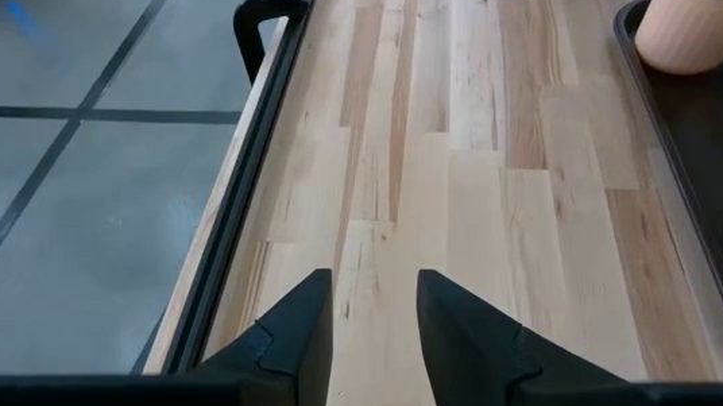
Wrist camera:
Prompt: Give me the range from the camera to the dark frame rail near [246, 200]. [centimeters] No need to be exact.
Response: approx. 41 centimeters

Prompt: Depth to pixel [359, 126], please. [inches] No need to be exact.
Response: approx. 18 inches

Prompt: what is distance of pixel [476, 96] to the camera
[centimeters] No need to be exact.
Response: approx. 48 centimeters

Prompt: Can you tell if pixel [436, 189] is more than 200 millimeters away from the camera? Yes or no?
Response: yes

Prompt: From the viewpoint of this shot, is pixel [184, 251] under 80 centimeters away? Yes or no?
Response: no

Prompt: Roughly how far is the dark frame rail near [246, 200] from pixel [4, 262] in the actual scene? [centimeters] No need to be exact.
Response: approx. 161 centimeters

